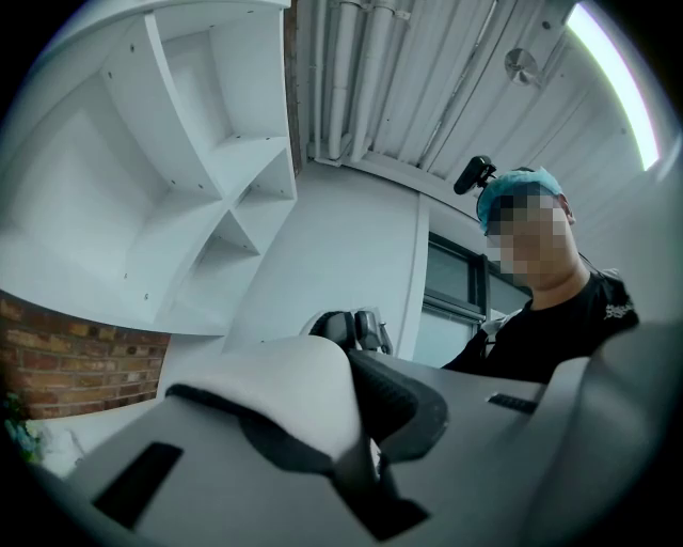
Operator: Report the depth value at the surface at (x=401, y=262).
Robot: approx. 101.6 cm
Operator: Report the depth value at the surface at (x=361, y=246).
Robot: approx. 101.4 cm
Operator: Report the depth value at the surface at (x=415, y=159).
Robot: approx. 121.6 cm
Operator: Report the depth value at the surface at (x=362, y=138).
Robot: approx. 85.3 cm
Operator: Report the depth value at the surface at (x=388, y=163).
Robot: approx. 119.0 cm
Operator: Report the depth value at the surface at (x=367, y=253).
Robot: approx. 100.0 cm
